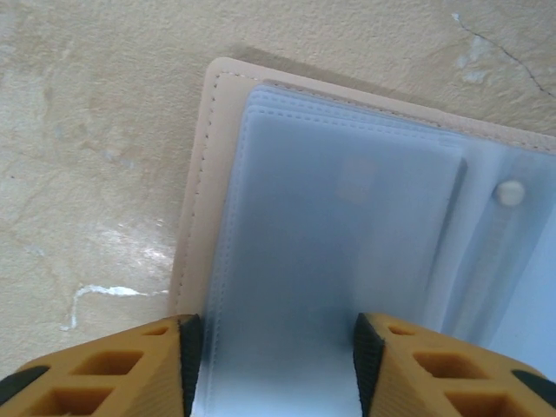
how far away is the card holder located at (208,174) from pixel (289,263)
Tell me briefly.
=> Just about 33 mm.
Check which of pixel (116,373) and pixel (113,188) is farther from the camera. Answer in a sentence.
=> Pixel (113,188), it's more distant.
Estimate depth: the card holder located at (208,174). Answer in a sentence.
=> The depth is 94 mm.
the depth at pixel (327,151)? Tell me briefly.
=> Roughly 86 mm from the viewpoint.
What depth would a depth sensor at the camera report for pixel (512,227)? Tell me briefly.
=> Looks like 89 mm.
